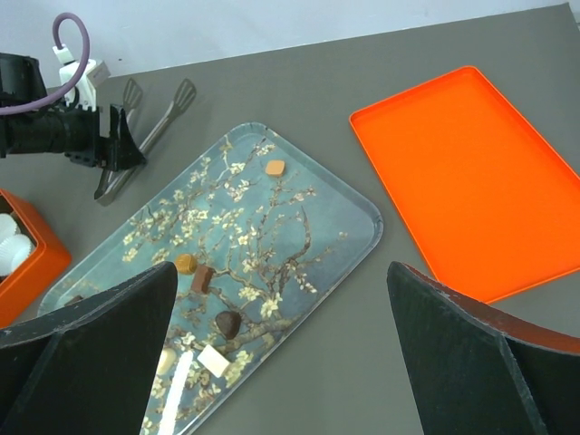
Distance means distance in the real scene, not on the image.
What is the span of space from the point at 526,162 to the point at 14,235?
2.565 ft

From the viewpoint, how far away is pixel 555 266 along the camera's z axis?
1.263 ft

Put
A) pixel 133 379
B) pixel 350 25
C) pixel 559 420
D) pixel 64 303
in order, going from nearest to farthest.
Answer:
pixel 559 420 < pixel 133 379 < pixel 64 303 < pixel 350 25

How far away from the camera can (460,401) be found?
0.087m

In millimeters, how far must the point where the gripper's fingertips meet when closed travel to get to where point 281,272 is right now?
313

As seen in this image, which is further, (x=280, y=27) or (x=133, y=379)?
(x=280, y=27)

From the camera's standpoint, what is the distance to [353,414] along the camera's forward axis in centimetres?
37.0

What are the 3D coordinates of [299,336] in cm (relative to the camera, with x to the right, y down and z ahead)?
(1.1, 13.7, 41.9)

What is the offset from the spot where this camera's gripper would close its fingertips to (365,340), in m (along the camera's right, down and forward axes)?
(0.089, 0.115, 0.251)

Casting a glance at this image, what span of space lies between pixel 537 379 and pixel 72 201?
0.715 metres

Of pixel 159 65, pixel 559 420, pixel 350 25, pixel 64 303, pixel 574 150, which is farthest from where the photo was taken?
pixel 159 65

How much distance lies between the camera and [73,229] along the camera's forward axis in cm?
59.5

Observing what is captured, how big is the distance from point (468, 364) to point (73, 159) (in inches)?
24.09

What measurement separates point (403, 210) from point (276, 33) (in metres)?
0.416

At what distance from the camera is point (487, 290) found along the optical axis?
1.287ft

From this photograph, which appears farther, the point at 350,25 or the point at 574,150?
the point at 350,25

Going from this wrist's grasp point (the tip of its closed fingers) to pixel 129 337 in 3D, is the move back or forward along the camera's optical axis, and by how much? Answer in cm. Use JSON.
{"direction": "back", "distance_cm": 4.5}

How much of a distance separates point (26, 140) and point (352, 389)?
0.499 meters

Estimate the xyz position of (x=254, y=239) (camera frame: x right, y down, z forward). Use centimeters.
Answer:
(-4.9, 2.6, 49.0)

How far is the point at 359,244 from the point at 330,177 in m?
0.106

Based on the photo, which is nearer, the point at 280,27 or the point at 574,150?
the point at 574,150

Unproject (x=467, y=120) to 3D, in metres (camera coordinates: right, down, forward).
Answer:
(0.250, -0.142, 0.497)

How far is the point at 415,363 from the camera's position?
11.8 cm

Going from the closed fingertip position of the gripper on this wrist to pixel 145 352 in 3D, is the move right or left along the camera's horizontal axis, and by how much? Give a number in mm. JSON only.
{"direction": "left", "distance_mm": 44}

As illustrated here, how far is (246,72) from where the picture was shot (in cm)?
66.6

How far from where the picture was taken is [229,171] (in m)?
0.559

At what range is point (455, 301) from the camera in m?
0.099
